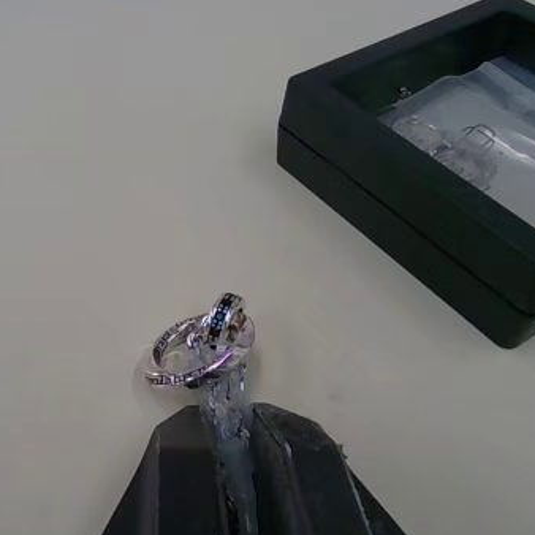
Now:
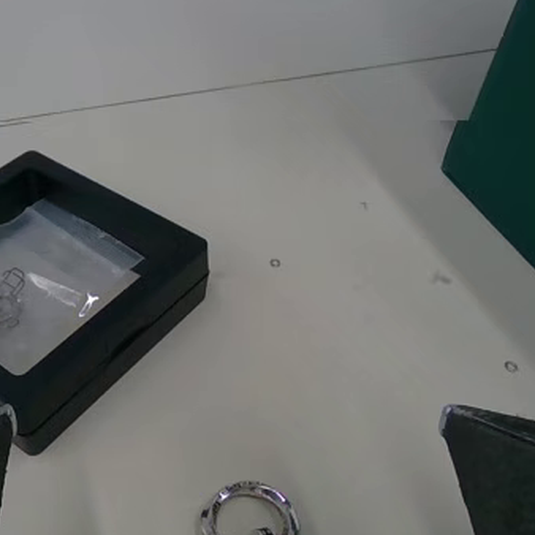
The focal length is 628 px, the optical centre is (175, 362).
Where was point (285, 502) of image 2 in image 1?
out of view
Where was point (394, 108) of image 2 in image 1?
out of view
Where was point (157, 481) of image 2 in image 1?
out of view
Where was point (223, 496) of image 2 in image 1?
out of view
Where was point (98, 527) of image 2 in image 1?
out of view
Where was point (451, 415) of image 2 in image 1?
on the gripper
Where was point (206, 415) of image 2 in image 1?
out of view
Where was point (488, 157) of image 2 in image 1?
out of view
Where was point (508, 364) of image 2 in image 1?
out of view
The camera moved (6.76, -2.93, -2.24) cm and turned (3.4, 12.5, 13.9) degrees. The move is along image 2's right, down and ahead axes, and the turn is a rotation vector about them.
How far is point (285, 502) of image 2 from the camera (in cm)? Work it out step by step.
Same point in image 1: out of view, so can't triangulate
Depth ≈ 13.7 cm
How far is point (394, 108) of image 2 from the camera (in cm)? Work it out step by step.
Same point in image 1: out of view, so can't triangulate
Depth ≈ 24.2 cm
